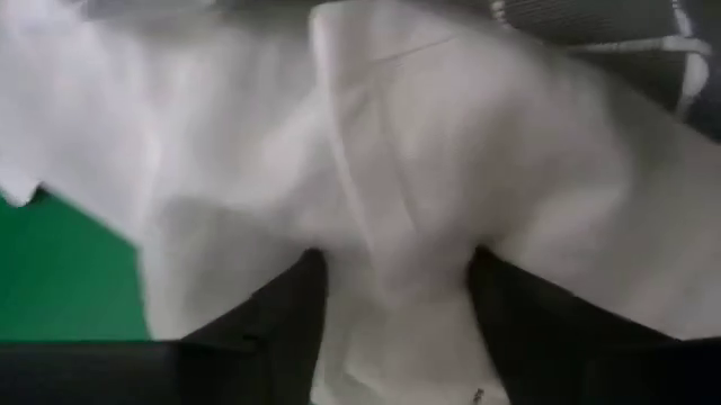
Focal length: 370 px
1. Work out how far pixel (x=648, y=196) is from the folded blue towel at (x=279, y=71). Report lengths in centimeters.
No folded blue towel visible.
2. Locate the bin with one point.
No bin in this image.
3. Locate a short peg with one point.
No short peg in this image.
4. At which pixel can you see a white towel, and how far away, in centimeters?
(x=225, y=169), 9.8cm
